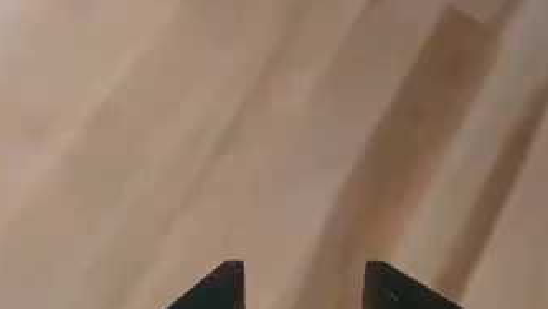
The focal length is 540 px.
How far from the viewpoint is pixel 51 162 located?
0.276 m

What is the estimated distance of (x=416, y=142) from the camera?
1.035ft

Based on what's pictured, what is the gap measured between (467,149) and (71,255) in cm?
23.0

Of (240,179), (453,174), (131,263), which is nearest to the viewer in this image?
(131,263)

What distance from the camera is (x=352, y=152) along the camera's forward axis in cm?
30.6

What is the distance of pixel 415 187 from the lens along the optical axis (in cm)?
30.6

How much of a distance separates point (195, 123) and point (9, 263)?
11.9 centimetres

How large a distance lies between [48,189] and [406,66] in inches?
8.53

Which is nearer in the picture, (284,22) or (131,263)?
(131,263)

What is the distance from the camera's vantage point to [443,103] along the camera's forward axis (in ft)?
1.072

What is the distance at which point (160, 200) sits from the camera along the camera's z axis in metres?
0.279

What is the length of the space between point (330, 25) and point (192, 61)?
0.088 m

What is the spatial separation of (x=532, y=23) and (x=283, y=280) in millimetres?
236

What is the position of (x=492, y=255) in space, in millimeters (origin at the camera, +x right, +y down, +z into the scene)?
(124, 57, 302)

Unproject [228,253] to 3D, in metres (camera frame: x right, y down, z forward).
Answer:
(-0.024, 0.052, 0.277)

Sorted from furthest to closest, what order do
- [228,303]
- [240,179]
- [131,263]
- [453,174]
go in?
[453,174]
[240,179]
[131,263]
[228,303]

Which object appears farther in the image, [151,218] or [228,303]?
[151,218]

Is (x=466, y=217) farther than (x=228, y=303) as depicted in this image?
Yes

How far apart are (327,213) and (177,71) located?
115mm

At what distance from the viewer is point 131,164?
0.283 m

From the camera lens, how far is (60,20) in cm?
30.1

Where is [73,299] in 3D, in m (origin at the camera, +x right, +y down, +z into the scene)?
(-0.099, 0.072, 0.257)

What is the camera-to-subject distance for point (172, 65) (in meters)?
0.305
